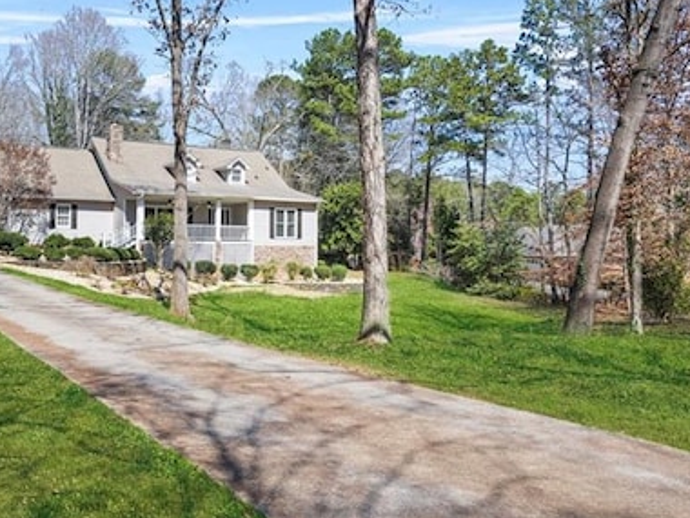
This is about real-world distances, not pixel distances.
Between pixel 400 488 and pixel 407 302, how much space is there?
20.0 metres

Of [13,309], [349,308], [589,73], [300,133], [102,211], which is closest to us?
[13,309]

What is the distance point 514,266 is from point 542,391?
2547cm

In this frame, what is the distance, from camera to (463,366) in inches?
344

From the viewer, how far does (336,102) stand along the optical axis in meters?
44.6

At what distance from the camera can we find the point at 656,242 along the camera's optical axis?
16.8 meters

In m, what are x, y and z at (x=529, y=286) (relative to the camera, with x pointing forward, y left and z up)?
(31.77, -7.37, -1.07)

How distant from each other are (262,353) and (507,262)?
80.5ft

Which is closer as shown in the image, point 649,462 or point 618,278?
point 649,462

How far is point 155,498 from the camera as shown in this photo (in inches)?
163

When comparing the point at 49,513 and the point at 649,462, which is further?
the point at 649,462

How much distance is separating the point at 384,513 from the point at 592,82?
22.5 m

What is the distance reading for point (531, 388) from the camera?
24.9ft

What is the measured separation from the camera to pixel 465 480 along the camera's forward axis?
454 cm

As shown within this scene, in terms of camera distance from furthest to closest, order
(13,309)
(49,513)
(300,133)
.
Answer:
(300,133) > (13,309) > (49,513)

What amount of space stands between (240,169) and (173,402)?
97.0 ft

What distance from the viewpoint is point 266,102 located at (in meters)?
49.1

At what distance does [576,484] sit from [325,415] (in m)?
2.06

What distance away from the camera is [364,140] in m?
9.89

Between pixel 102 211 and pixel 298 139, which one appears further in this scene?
pixel 298 139

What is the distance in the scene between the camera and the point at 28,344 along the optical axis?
9410 millimetres

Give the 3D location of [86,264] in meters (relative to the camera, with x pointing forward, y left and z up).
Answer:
(25.24, 8.93, -0.20)

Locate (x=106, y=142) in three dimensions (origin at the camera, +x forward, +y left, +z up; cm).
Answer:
(3481, 1141, 555)
